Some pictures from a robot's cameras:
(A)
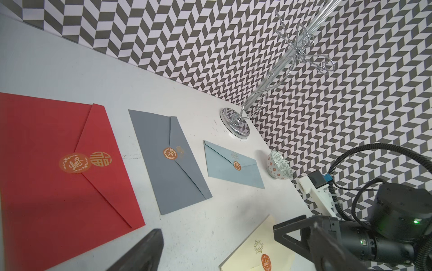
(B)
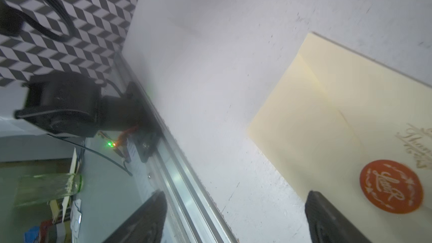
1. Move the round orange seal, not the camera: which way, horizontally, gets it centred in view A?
Right
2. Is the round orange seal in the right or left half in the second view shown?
Right
